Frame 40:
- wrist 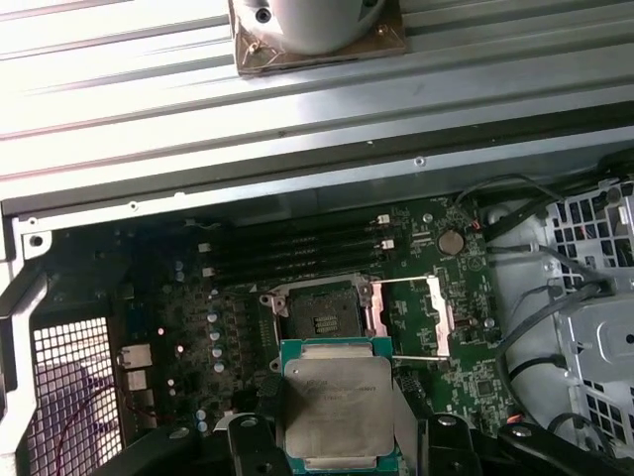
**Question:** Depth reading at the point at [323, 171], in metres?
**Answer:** 0.186 m

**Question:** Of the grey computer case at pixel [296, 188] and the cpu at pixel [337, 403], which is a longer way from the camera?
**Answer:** the grey computer case

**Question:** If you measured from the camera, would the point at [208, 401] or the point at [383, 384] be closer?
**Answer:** the point at [383, 384]

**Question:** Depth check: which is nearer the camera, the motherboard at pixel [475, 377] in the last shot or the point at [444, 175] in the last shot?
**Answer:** the point at [444, 175] in the last shot

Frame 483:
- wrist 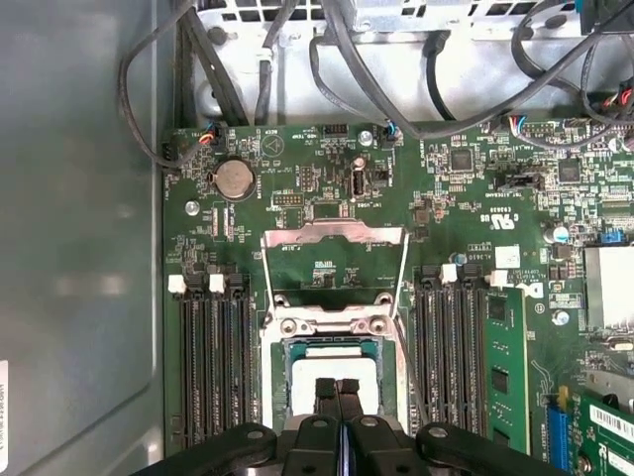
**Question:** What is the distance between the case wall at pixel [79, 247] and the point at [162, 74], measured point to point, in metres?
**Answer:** 0.120 m

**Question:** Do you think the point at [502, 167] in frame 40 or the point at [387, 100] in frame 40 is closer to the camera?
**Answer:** the point at [502, 167] in frame 40

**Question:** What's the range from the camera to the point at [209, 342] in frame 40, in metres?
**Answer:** 0.328 m

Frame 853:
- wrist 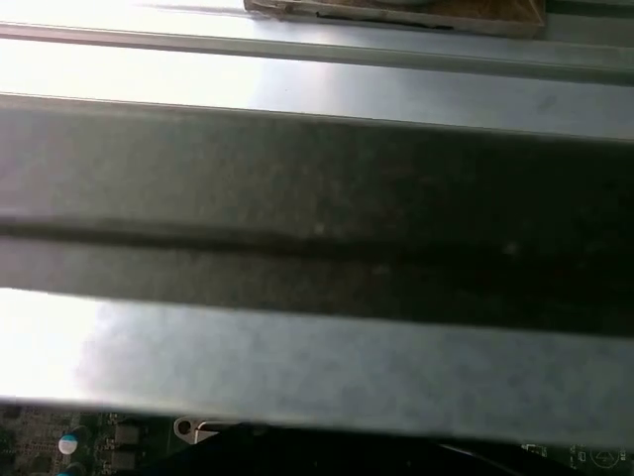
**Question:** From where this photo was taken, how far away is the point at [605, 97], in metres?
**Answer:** 0.207 m

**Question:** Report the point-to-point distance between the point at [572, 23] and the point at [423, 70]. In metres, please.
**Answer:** 0.087 m

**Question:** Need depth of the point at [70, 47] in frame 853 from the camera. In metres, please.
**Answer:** 0.210 m

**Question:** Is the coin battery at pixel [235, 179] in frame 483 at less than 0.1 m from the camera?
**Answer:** no

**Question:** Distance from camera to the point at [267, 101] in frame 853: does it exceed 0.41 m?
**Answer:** no

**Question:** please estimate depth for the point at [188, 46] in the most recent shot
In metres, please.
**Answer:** 0.212 m

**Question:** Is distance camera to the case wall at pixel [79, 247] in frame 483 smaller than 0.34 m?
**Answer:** yes

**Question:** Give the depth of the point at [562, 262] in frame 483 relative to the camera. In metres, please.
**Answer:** 0.208 m

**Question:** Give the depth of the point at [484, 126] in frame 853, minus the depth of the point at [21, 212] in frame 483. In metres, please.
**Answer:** 0.091 m

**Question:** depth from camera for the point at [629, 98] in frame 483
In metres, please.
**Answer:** 0.203 m

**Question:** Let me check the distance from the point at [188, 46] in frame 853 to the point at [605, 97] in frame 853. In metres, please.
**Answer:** 0.226 m

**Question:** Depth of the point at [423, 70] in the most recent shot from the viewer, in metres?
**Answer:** 0.210 m

